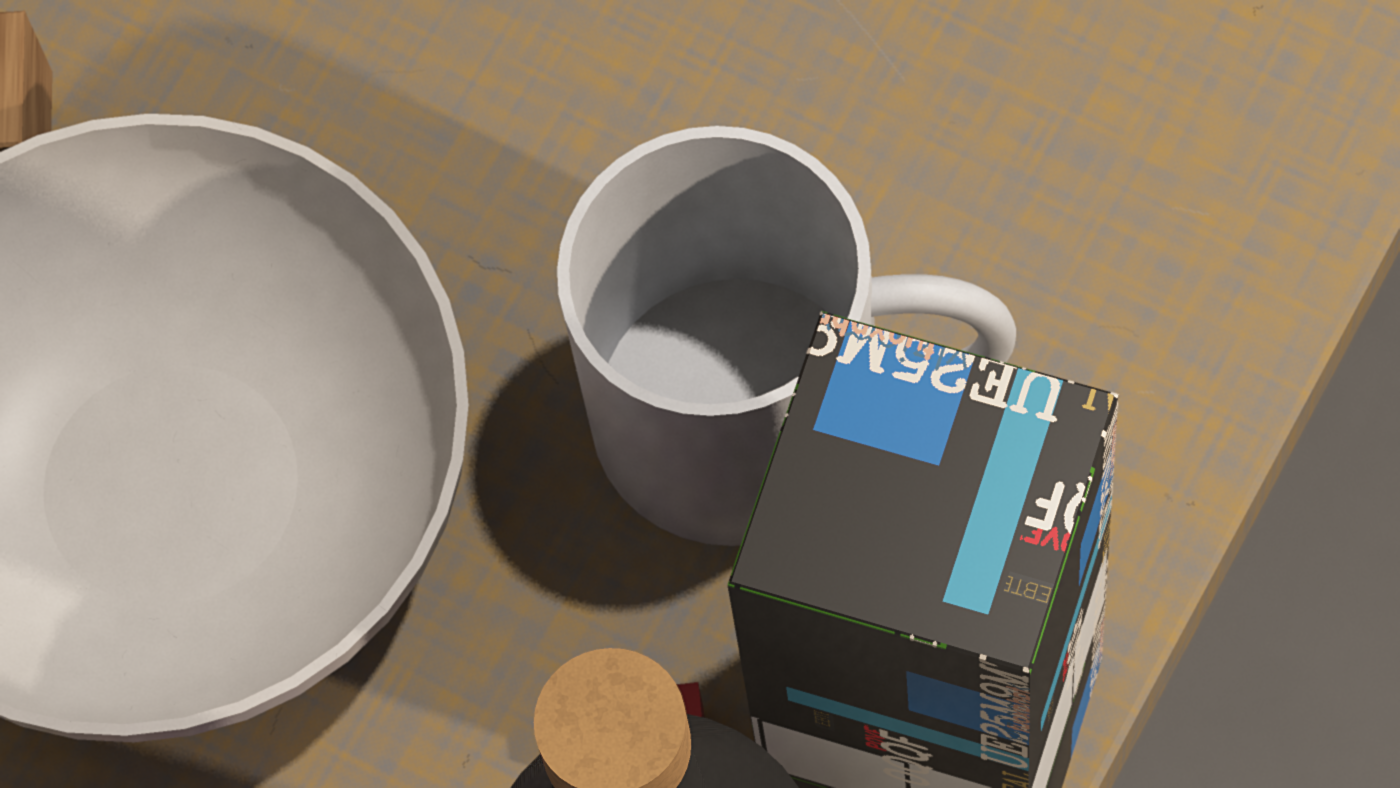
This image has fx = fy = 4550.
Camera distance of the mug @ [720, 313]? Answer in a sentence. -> As far as I can tell, the mug @ [720, 313] is 1.25 m from the camera.
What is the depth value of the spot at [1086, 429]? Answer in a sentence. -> Relative to the camera, the spot at [1086, 429] sits at a depth of 1.02 m.
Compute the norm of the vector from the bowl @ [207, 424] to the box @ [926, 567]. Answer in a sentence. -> Going straight from the bowl @ [207, 424] to the box @ [926, 567] covers 0.30 m.
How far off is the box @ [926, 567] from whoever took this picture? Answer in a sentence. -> The box @ [926, 567] has a depth from the camera of 1.01 m.
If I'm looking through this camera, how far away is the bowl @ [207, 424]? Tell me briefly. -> The bowl @ [207, 424] sits 1.24 m from the camera.
